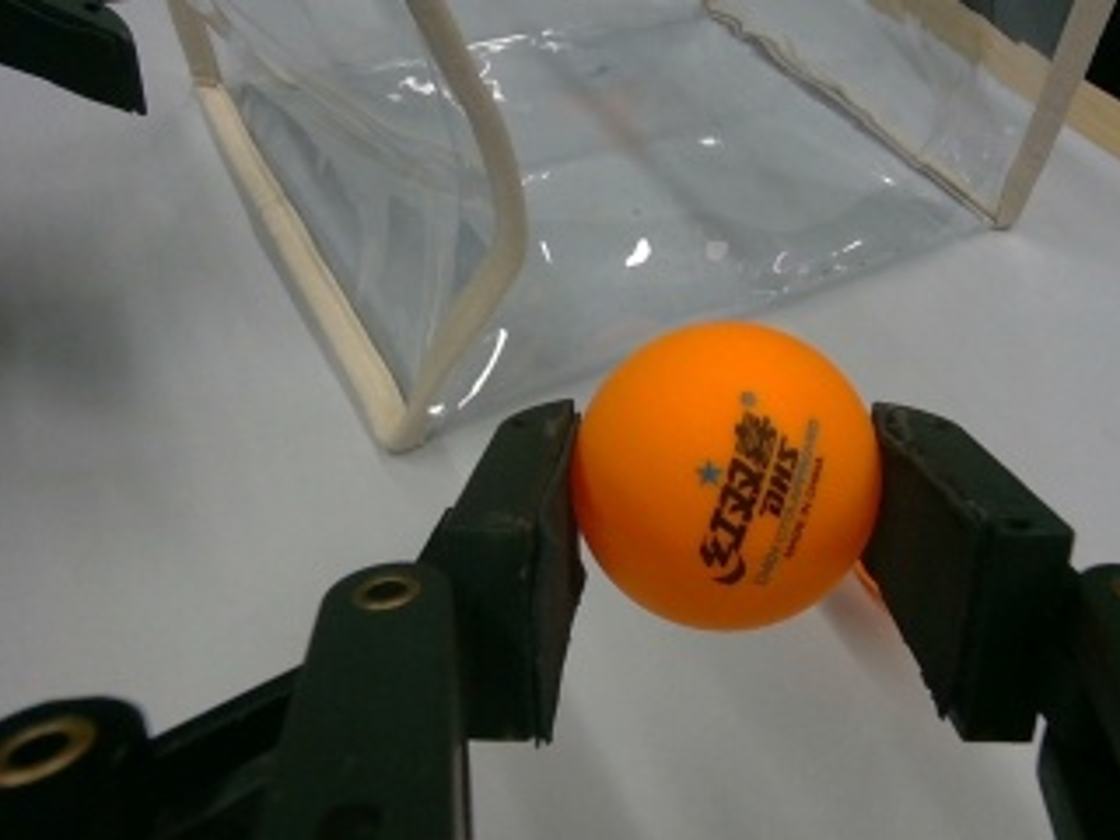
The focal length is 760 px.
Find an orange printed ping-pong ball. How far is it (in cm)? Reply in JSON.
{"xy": [726, 449], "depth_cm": 6.7}
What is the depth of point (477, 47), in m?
0.345
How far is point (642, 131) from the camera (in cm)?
31.5
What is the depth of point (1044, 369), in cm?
24.8
